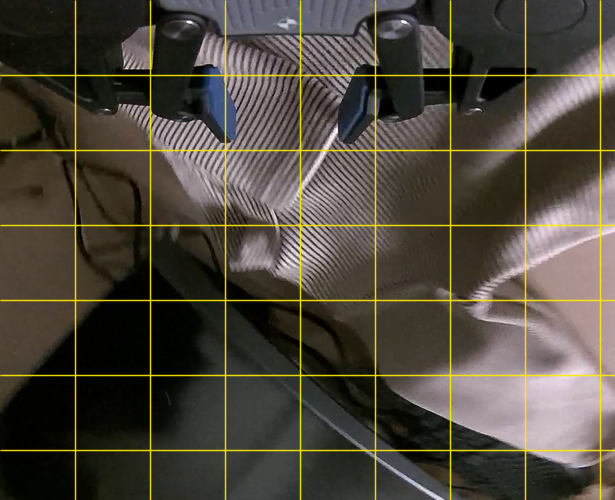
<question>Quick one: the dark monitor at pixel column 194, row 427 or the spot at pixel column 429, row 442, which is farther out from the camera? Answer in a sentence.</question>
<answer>When the spot at pixel column 429, row 442 and the dark monitor at pixel column 194, row 427 are compared by camera distance, the farther is the spot at pixel column 429, row 442.</answer>
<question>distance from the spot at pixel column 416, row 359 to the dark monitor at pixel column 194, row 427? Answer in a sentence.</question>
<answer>The estimated distance from the dark monitor at pixel column 194, row 427 to the spot at pixel column 416, row 359 is 14.3cm.</answer>
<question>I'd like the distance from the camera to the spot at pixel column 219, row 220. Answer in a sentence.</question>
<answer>The camera depth at the spot at pixel column 219, row 220 is 25.6cm.</answer>
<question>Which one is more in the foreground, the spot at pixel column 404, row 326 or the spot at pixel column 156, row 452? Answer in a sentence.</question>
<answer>In the depth comparison of the spot at pixel column 404, row 326 and the spot at pixel column 156, row 452, the closer one is the spot at pixel column 156, row 452.</answer>
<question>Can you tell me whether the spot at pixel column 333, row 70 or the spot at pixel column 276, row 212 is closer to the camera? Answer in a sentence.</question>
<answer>Of the spot at pixel column 333, row 70 and the spot at pixel column 276, row 212, the one in front from the camera's view is the spot at pixel column 333, row 70.</answer>
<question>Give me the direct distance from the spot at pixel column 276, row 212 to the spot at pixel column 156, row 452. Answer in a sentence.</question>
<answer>Going straight from the spot at pixel column 276, row 212 to the spot at pixel column 156, row 452 covers 16.3cm.</answer>
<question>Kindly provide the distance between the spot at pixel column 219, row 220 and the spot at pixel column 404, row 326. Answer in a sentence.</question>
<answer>The segment joining the spot at pixel column 219, row 220 and the spot at pixel column 404, row 326 has a length of 14.9cm.</answer>
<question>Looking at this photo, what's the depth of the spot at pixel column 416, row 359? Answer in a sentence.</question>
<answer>The distance from the camera to the spot at pixel column 416, row 359 is 22.4cm.</answer>
